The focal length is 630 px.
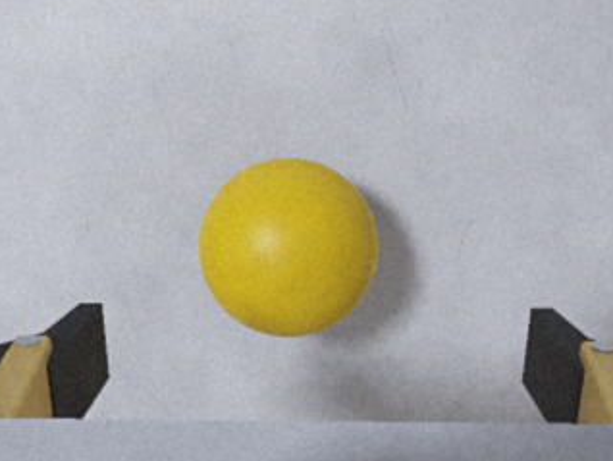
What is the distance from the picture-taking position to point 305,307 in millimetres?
209

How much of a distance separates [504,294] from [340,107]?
0.109m

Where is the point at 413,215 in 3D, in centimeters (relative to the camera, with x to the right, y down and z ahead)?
(4.5, -0.6, 26.6)

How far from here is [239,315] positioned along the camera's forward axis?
0.218 m

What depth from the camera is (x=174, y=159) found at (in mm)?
261

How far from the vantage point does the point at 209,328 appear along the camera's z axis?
283 mm

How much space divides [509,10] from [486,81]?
0.089ft

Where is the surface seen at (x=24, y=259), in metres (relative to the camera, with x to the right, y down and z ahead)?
(-0.122, 0.013, 0.275)

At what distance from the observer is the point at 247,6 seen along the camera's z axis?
24.3 centimetres

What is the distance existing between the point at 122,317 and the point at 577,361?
0.211 m

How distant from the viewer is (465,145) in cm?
25.7

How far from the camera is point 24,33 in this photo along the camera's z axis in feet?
0.811

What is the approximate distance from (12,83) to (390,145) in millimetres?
152

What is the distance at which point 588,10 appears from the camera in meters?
0.241

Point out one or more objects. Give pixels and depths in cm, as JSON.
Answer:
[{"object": "ball", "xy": [288, 247], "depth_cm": 20.2}]
